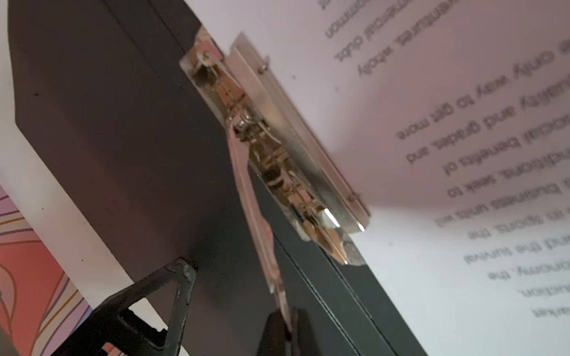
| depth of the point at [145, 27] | 13 cm |
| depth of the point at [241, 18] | 10 cm |
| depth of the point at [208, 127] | 14 cm |
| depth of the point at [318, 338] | 17 cm |
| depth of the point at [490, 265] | 10 cm |
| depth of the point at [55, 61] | 19 cm |
